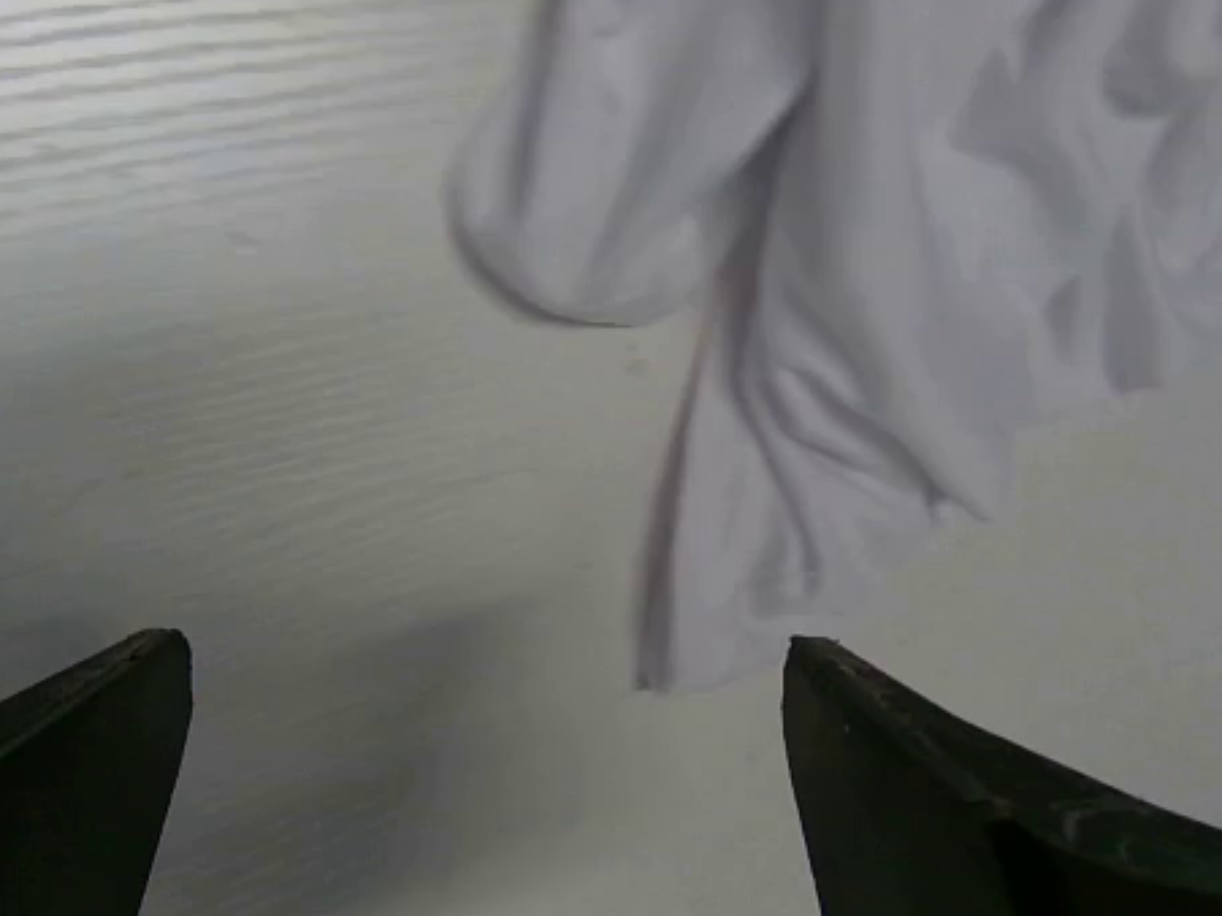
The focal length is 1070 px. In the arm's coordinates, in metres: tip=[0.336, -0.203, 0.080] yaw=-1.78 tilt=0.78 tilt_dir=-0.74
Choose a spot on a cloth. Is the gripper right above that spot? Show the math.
Cloth: at (968, 142)
Going straight down, the gripper lands at: (344, 554)
Gap right in the image ≈ 0.150 m
Gap up in the image ≈ 0.083 m
Image right, in the arm's axes = (cos(yaw), sin(yaw)) = (cos(-1.78), sin(-1.78)) = (-0.208, -0.978)
Image up, in the arm's axes = (-sin(yaw), cos(yaw)) = (0.978, -0.208)
Move = gap right · image right + gap up · image up = 0.150 · (-0.208, -0.978) + 0.083 · (0.978, -0.208) = (0.050, -0.164) m
Target = tip + move = (0.336, -0.203) + (0.050, -0.164) = (0.386, -0.367) m
Length of the move = √(0.050² + (-0.164)²) = 0.171 m
Lined up (within 0.02 m)? 0.171 ≥ 0.02, so no
